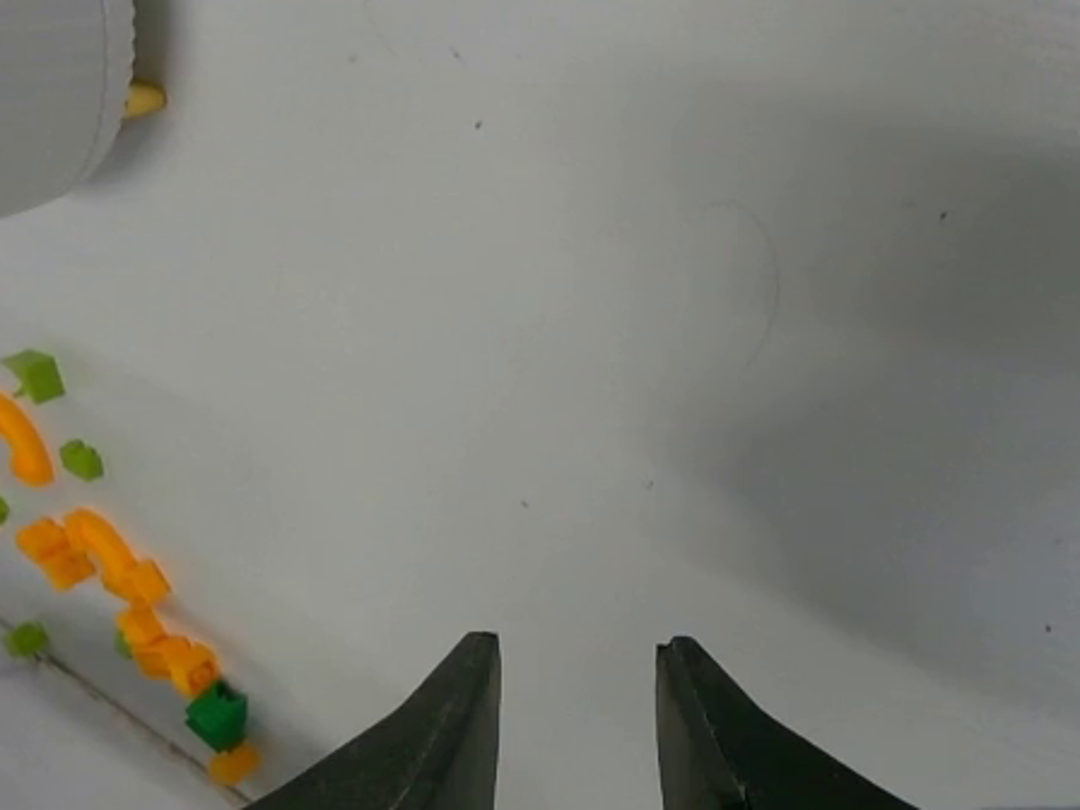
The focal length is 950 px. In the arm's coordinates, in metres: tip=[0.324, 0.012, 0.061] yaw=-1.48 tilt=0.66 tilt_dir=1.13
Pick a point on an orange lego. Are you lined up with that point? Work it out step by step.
Orange lego: pixel (1, 415)
Spot straight below the gripper: (778, 464)
Gap right in the picture ≈ -0.332 m
Gap up in the picture ≈ -0.067 m, ignoring height (the point only appears above the landing spot because of the viewpoint)
Picture right, in the arm's axes = (cos(yaw), sin(yaw)) = (cos(-1.48), sin(-1.48)) = (0.091, -0.996)
Picture up, in the arm's axes = (-sin(yaw), cos(yaw)) = (0.996, 0.091)
Move = gap right × picture right + gap up × picture up = -0.332 × (0.091, -0.996) + (-0.067) × (0.996, 0.091) = (-0.097, 0.325) m
New position = tip + move = (0.324, 0.012) + (-0.097, 0.325) = (0.227, 0.337) m
Distance to move = √((-0.097)² + 0.325²) = 0.339 m
Lined up (within 0.02 m)? 0.339 ≥ 0.02, so no
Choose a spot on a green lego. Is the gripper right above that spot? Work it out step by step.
Green lego: pixel (220, 712)
Spot straight below the gripper: (778, 464)
Gap right in the picture ≈ -0.226 m
Gap up in the picture ≈ -0.175 m
Picture right, in the arm's axes = (cos(yaw), sin(yaw)) = (cos(-1.48), sin(-1.48)) = (0.091, -0.996)
Picture up, in the arm's axes = (-sin(yaw), cos(yaw)) = (0.996, 0.091)
Move = gap right × picture right + gap up × picture up = -0.226 × (0.091, -0.996) + (-0.175) × (0.996, 0.091) = (-0.195, 0.209) m
New position = tip + move = (0.324, 0.012) + (-0.195, 0.209) = (0.129, 0.221) m
Distance to move = √((-0.195)² + 0.209²) = 0.286 m
Lined up (within 0.02 m)? 0.286 ≥ 0.02, so no
